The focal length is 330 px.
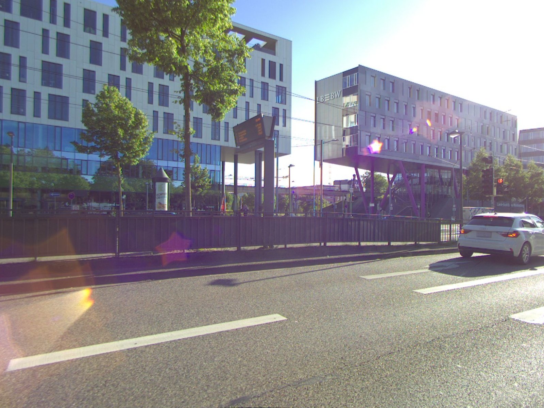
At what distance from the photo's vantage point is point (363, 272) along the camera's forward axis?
7458 mm

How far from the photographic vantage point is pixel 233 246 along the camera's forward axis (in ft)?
27.6

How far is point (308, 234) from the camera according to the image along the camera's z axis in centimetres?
962

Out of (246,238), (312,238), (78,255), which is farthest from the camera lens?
(312,238)

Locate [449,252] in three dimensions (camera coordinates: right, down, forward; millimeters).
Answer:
(5842, 1535, 11268)

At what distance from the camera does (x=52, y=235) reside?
623 centimetres

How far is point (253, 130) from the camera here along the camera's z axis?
9.34 metres

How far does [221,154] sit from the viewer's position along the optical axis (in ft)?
189

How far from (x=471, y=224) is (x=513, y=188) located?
72.2m

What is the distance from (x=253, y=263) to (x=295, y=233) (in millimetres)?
1953

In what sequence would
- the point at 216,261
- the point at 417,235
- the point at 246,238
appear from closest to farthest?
1. the point at 216,261
2. the point at 246,238
3. the point at 417,235

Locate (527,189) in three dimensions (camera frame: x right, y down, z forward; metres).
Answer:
(56.01, -3.05, 75.99)

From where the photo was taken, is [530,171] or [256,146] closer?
[256,146]

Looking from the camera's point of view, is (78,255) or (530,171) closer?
(78,255)

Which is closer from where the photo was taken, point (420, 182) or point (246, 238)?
point (246, 238)

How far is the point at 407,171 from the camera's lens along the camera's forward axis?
74567mm

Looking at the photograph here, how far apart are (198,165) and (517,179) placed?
6699cm

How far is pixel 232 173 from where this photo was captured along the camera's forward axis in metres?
55.2

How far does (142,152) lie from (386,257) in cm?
1395

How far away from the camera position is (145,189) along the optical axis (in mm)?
42203

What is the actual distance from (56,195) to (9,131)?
24580 millimetres

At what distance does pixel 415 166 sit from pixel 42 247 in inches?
3328

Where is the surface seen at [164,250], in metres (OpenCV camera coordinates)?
(-2.41, 1.00, 7.38)
